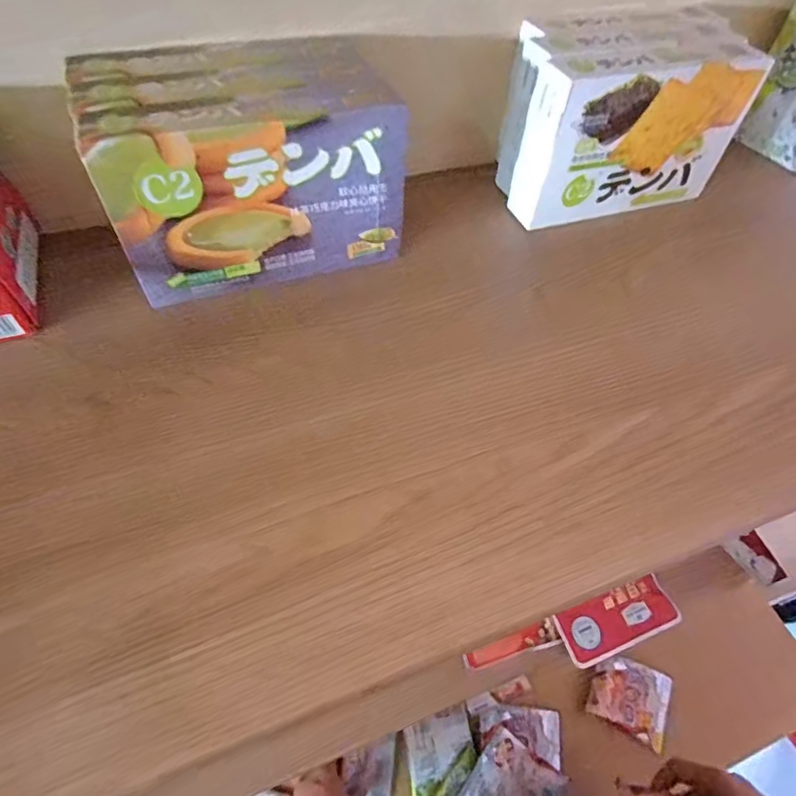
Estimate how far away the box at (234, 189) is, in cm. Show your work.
Endpoints: (75, 146), (407, 146)
Physical size: about 18.3 cm
Size in pixels = 407 - 75 = 332 px
Focal length: about 500 px
Distance = focal length * physical size / size in pixels = 500 * 18.3 / 332 = 27.6 cm
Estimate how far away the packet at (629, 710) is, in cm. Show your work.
Endpoints: (590, 675), (667, 720)
Physical size: about 13.5 cm
Size in pixels = sqrt((667 - 590)^2 + (720 - 675)^2) = 89 px
Distance = focal length * physical size / size in pixels = 500 * 13.5 / 89 = 75.8 cm
